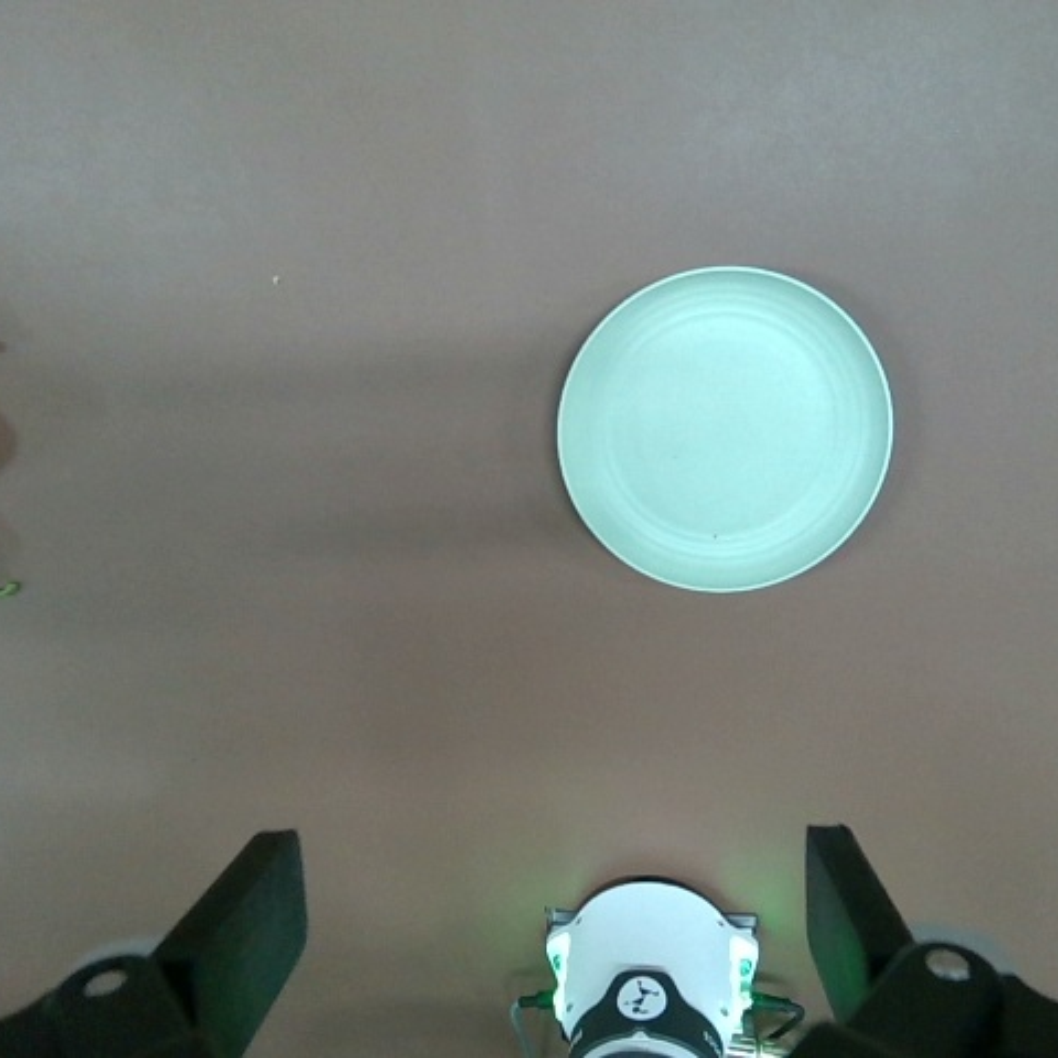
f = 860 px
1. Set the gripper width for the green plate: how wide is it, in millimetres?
About 225mm.
